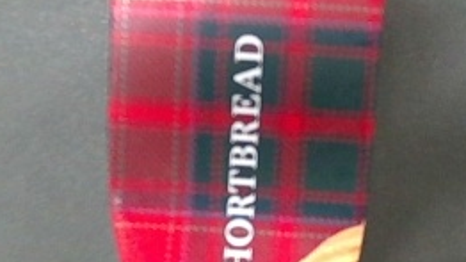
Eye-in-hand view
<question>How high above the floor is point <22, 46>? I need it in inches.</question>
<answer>0.0 in</answer>
